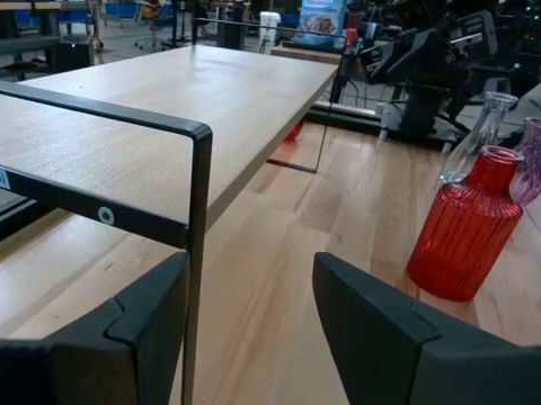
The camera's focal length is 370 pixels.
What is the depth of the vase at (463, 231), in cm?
29.5
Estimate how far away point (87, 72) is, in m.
0.312
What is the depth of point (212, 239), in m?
0.357
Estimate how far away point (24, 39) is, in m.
3.343
